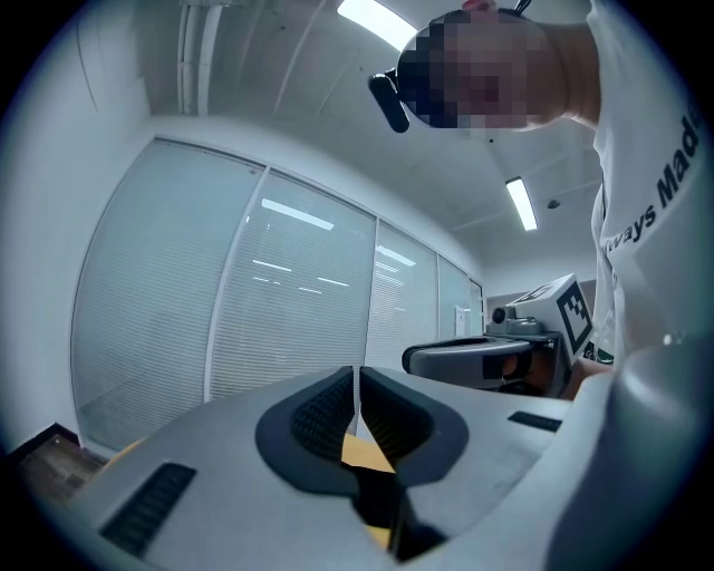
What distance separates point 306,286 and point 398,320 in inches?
36.07

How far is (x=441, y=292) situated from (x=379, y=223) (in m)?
1.177

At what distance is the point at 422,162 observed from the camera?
6.263 ft

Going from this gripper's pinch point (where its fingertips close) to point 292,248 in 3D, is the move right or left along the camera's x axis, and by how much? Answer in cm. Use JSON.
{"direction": "left", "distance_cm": 44.7}

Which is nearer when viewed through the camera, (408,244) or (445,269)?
(408,244)

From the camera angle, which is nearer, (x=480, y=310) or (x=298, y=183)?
(x=298, y=183)

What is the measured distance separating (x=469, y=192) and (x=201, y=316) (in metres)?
3.471

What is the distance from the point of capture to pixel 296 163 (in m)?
1.207

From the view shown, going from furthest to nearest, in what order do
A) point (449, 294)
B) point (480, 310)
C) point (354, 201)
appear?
point (480, 310)
point (449, 294)
point (354, 201)

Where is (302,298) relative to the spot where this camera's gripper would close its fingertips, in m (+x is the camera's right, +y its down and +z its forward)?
(-0.365, 0.025, 1.015)

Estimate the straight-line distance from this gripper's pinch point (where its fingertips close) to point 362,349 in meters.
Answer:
1.275

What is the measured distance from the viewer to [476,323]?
254.9 cm

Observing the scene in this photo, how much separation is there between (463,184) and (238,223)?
114.80 inches

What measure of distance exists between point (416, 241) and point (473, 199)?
155.5cm

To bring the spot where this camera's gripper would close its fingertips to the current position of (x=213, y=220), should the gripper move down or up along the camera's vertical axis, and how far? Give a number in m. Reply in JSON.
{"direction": "up", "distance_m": 0.485}

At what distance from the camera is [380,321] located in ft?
4.720

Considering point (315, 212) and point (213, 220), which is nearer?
point (213, 220)

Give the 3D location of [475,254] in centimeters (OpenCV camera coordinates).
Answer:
(252.7, -67.4, 305.2)

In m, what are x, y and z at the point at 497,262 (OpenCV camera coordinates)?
(2.874, -0.494, 2.800)

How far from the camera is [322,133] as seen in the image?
140.2 centimetres

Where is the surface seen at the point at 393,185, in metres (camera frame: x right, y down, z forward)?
(0.471, -1.251, 1.865)

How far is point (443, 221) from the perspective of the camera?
239.7cm

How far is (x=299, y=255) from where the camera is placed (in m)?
1.153

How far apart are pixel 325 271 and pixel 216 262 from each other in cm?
72.9

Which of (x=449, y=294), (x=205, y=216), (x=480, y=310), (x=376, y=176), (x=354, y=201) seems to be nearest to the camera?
(x=205, y=216)

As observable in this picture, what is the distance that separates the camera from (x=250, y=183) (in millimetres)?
1005

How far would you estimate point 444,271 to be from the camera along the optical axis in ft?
7.002
